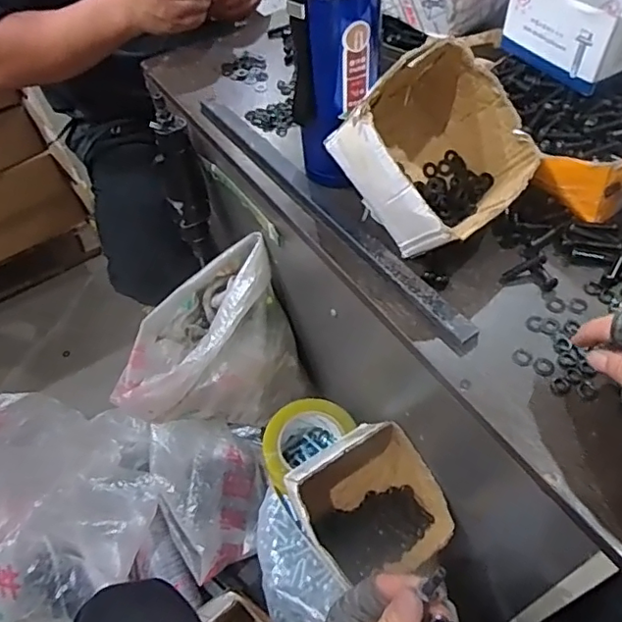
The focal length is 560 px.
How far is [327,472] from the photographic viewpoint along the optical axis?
647 mm

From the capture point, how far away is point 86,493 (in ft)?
2.697

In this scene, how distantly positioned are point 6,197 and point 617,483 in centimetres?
118.3

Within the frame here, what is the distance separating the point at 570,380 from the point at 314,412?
33.2 cm

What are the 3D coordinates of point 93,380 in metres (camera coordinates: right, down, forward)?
(-0.458, 0.146, 1.183)

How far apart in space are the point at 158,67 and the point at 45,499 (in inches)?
24.05

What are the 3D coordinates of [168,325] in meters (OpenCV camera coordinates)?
(-0.192, 0.019, 0.755)

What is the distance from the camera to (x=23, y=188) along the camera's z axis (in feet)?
3.815

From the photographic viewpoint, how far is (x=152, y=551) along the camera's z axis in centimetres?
89.9

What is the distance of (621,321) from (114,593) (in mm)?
527

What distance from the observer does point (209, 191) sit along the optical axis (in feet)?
2.514

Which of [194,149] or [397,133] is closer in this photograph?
[397,133]

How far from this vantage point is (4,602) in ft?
2.505

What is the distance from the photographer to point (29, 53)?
32.08 inches

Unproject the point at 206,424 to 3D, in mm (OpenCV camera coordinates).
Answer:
(-174, 189, 936)

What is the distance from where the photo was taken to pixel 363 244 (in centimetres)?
51.6

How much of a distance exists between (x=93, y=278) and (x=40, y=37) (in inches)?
26.91

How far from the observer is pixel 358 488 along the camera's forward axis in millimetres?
641

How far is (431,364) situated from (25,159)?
1016 millimetres

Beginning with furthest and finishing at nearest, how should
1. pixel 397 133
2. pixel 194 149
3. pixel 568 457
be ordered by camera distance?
pixel 194 149
pixel 397 133
pixel 568 457

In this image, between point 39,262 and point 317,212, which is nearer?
point 317,212

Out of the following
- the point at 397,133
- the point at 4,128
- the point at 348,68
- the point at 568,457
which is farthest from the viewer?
the point at 4,128

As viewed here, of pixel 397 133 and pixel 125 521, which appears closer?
pixel 397 133
